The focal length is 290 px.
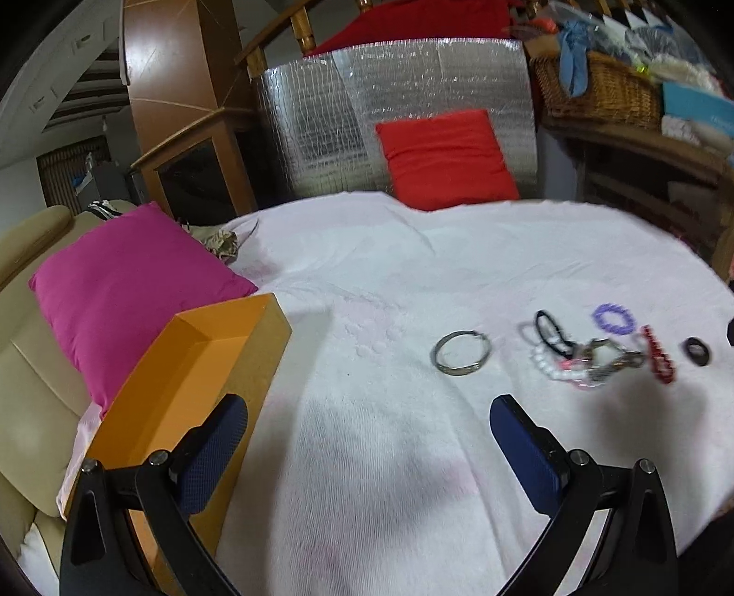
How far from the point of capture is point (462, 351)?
0.282 m

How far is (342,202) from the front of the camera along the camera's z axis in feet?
2.186

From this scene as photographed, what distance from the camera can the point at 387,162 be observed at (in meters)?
0.882

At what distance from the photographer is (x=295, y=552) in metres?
0.144

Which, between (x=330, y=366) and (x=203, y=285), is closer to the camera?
(x=330, y=366)

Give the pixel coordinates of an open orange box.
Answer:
[190,381]

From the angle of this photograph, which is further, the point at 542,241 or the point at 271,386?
the point at 542,241

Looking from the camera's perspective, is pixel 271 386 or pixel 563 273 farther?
pixel 563 273

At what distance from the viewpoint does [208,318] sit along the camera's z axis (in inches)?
14.75

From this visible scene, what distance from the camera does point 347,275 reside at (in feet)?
1.588

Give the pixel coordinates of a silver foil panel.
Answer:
[348,107]

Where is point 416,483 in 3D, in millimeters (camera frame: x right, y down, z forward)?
(37, 136, 176)

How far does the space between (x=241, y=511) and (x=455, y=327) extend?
11.37 inches

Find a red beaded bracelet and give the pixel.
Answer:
(659, 354)

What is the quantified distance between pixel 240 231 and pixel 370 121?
62.9cm

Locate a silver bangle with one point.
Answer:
(461, 353)

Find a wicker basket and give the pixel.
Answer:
(599, 89)

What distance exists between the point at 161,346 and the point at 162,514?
393 millimetres

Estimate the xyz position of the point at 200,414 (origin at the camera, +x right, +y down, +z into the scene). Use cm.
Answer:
(-19.4, 13.2, 26.9)

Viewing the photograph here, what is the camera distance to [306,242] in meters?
0.607

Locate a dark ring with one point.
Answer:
(696, 352)

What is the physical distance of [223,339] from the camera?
1.280ft

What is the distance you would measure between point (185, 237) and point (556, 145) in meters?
1.321
